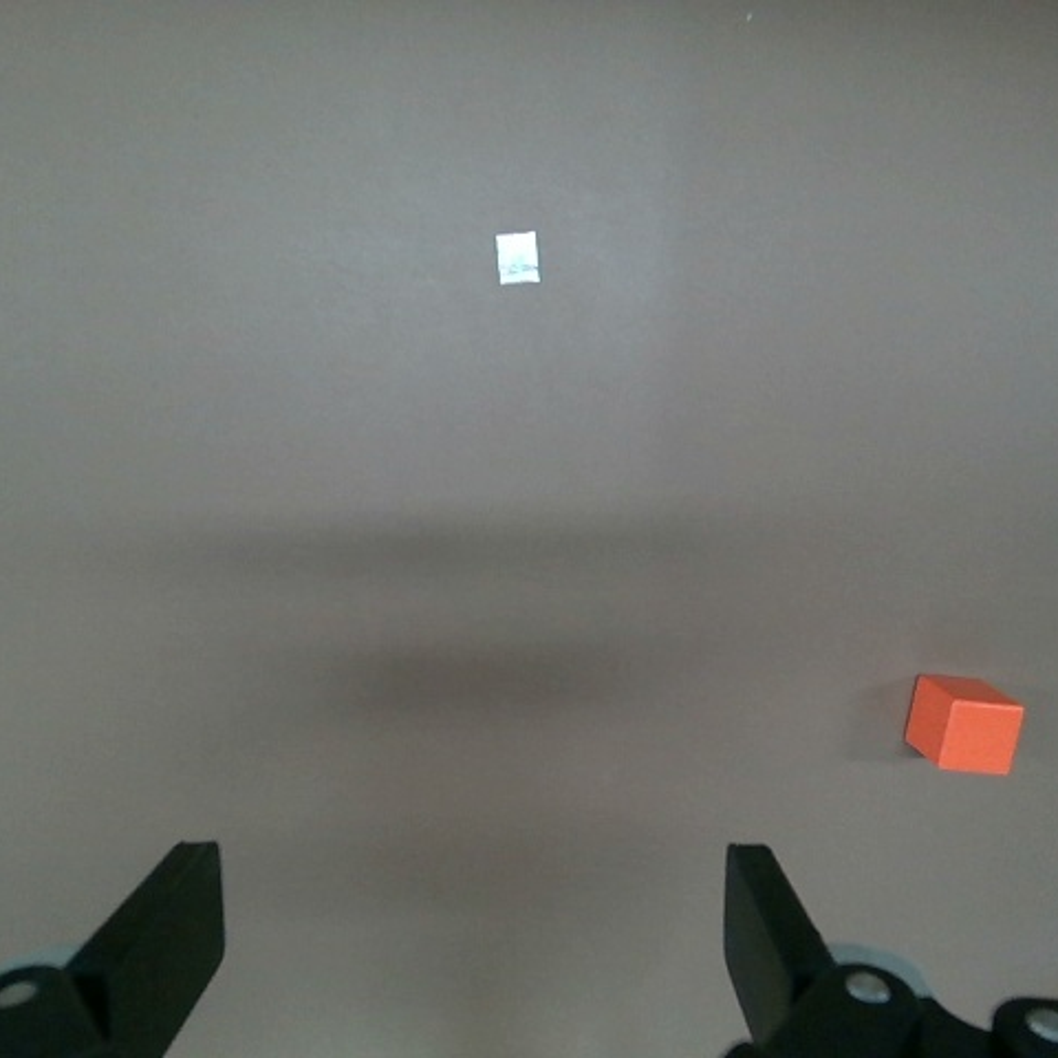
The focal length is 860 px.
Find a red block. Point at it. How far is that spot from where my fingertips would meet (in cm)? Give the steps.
Where the fingertips would meet: at (477, 861), depth ≈ 16.4 cm
Red block: at (962, 726), depth ≈ 55.3 cm
Forward = object depth − fingertip depth = 55.3 − 16.4 = 38.9 cm
Right of the fingertips ≈ 29.1 cm
Down from the fingertips ≈ 6.0 cm
Distance = √(forward² + right² + down²) = √(38.9² + 29.1² + 6.0²) = 48.9 cm
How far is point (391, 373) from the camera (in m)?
0.532
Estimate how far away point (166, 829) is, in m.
0.583
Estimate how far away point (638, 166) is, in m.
0.516
